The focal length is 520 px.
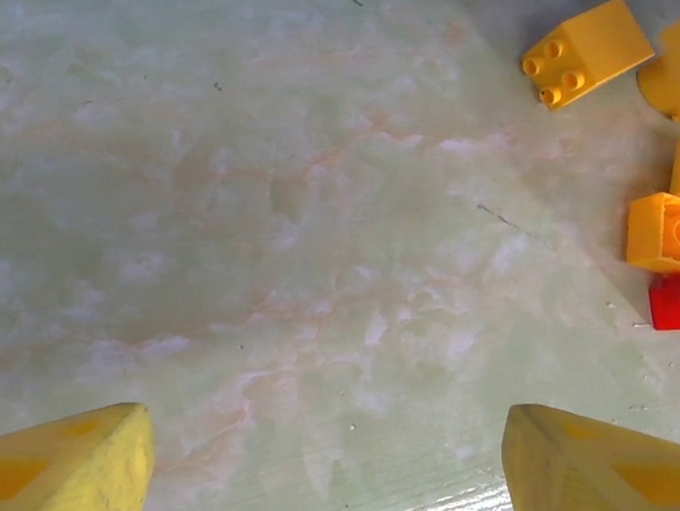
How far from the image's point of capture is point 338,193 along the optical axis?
220 mm

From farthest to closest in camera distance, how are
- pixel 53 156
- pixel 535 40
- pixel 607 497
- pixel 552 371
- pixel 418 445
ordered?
pixel 535 40, pixel 552 371, pixel 418 445, pixel 53 156, pixel 607 497

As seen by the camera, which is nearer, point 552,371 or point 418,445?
point 418,445

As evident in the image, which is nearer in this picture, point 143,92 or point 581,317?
point 143,92

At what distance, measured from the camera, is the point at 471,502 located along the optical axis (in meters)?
0.216

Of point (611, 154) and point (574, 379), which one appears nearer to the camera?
point (574, 379)

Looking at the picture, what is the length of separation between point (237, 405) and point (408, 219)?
10.4 cm

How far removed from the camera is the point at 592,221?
9.92 inches

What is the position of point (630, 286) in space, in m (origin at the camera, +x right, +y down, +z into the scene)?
(0.138, 0.015, 0.252)

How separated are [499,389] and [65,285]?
18.0cm

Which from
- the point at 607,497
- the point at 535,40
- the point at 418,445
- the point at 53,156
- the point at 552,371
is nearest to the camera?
the point at 607,497

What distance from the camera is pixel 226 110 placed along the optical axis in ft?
0.699

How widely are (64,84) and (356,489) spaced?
7.70 inches

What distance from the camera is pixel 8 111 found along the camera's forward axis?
191mm

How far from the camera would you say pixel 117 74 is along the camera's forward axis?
20.4 centimetres

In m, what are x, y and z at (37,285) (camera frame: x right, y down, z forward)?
(-0.110, 0.011, 0.185)

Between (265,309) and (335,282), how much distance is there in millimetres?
31

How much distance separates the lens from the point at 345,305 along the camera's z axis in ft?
0.703

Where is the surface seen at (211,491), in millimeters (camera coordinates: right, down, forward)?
(-47, 86, 191)

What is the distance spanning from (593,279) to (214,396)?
17.8 cm

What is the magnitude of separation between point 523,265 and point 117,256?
17.3cm

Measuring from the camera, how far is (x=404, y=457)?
211 millimetres

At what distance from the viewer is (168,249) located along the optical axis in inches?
7.84
